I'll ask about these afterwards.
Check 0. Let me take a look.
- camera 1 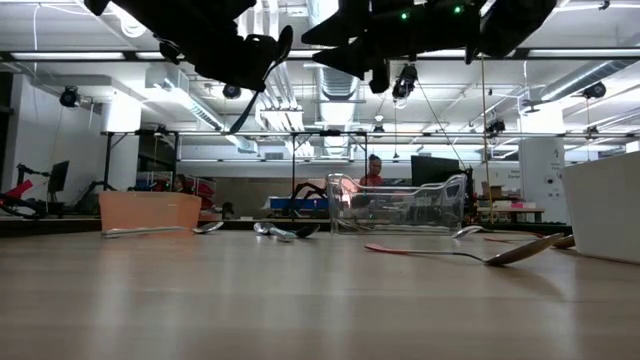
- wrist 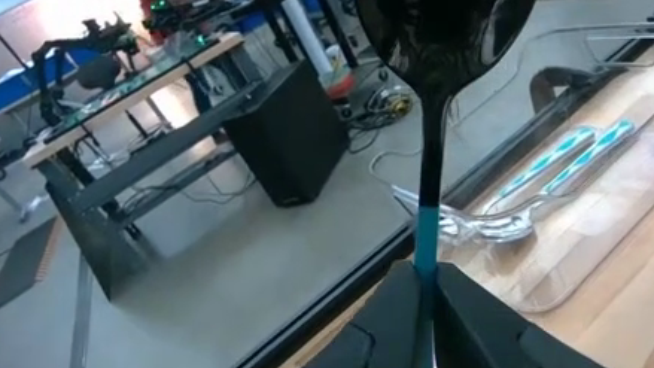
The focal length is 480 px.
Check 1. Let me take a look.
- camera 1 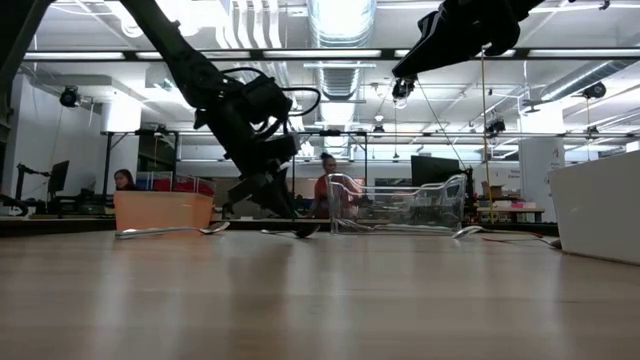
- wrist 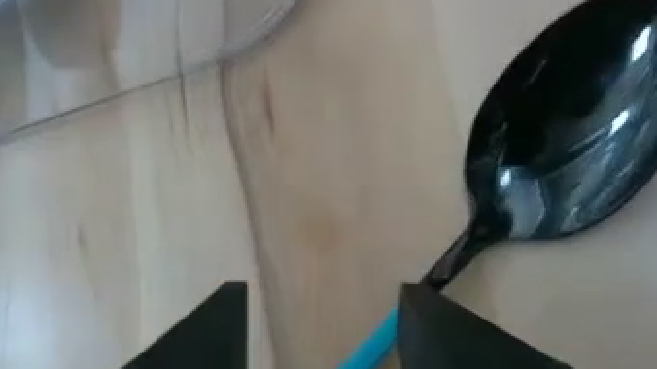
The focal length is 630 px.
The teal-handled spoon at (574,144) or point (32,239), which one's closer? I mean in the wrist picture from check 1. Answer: The teal-handled spoon at (574,144) is closer.
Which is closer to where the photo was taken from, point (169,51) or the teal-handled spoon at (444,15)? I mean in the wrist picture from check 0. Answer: The nearer one is the teal-handled spoon at (444,15).
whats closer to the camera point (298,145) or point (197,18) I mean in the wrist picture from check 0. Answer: Point (298,145), I think.
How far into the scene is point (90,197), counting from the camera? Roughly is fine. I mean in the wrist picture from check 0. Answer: The camera is 9 feet from point (90,197).
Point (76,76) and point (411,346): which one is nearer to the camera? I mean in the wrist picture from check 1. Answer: Point (411,346) sits closer.
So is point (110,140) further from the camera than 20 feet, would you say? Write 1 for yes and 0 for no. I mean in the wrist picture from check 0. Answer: 0
